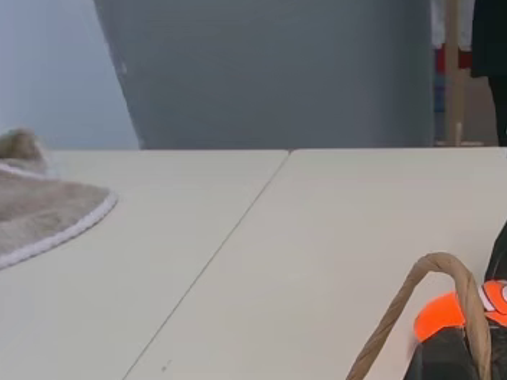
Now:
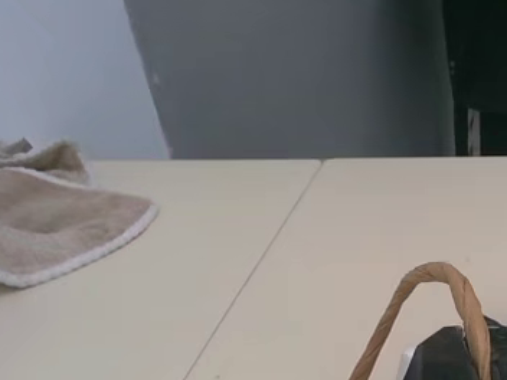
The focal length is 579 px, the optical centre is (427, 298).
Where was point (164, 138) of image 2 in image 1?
[135, 128]
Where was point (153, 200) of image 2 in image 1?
[111, 190]
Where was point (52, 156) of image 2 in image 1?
[7, 144]
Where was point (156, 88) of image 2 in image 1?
[124, 77]
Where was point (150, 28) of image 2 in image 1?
[117, 14]
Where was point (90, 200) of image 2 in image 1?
[44, 189]
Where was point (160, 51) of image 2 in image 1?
[128, 38]
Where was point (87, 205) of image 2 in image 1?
[41, 194]
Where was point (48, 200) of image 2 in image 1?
out of view
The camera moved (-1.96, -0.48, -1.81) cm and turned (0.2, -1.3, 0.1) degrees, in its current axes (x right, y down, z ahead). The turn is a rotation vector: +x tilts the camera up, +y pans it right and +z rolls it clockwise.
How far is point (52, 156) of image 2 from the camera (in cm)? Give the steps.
In image 1: (7, 144)
Lens distortion: too large to triangulate
Depth by eye: about 71.5 cm
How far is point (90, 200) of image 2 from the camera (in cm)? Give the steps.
In image 1: (44, 189)
Lens distortion: too large to triangulate
Depth by eye: about 63.8 cm
